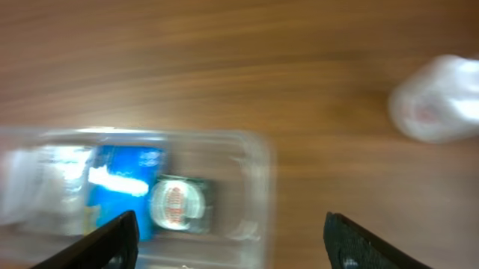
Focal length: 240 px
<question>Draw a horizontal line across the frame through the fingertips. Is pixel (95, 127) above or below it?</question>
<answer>Above.</answer>
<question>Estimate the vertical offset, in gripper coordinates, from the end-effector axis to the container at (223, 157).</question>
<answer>Down: 3.5 in.</answer>
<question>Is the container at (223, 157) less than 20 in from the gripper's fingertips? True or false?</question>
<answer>True.</answer>
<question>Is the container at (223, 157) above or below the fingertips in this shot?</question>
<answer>Above.</answer>
